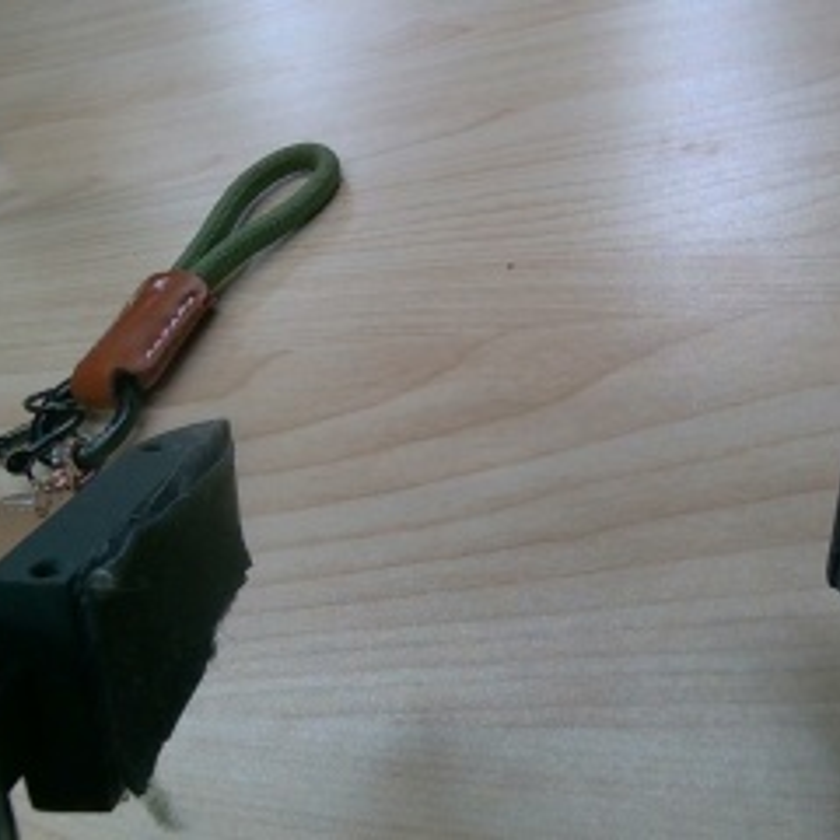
Measure how far the keychain at x=57, y=449 and the brown leather charm at x=159, y=320 are from each other. I need it in centimeters. Round it.
4
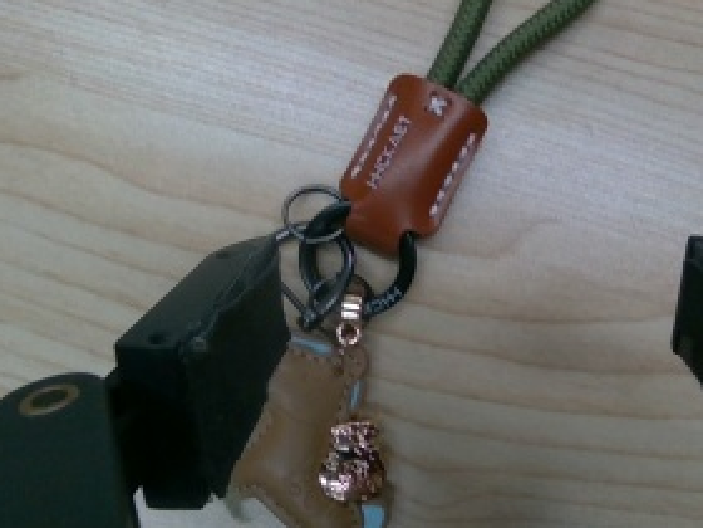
Measure how far the brown leather charm at x=402, y=179 and the keychain at x=312, y=463 are from each other. I need it in centimeters. Round it.
7
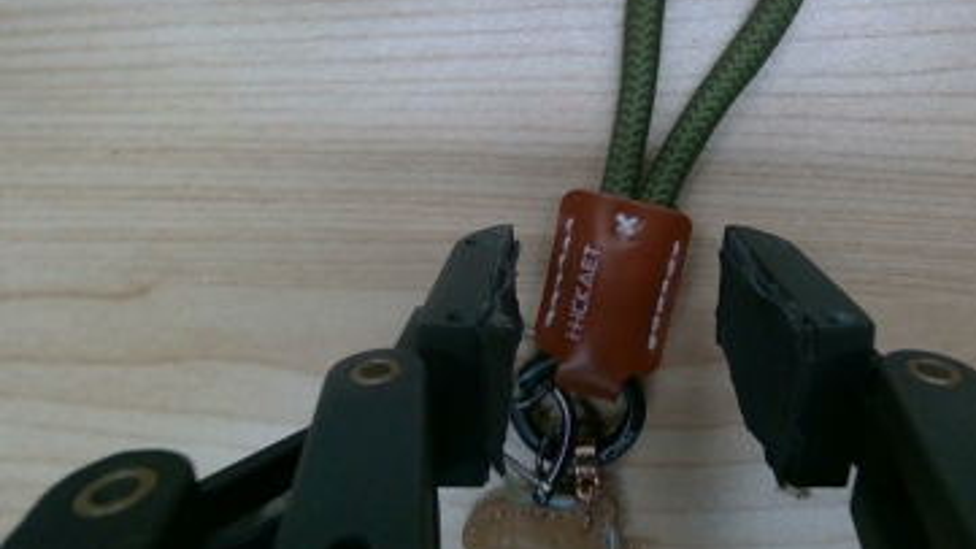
Measure how far the tan leather charm at x=520, y=531 and the brown leather charm at x=623, y=236 are from each other. I need it in centimeters. Round it.
7
